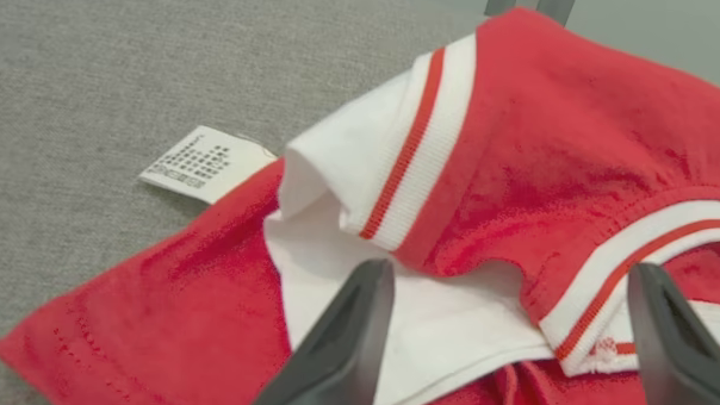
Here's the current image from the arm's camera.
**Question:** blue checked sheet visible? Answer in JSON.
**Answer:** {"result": false}

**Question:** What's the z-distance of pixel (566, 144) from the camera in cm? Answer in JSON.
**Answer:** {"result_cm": 15.6}

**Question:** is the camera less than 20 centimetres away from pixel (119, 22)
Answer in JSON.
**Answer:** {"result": false}

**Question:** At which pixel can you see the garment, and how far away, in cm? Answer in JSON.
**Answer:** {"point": [682, 198], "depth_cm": 17.1}

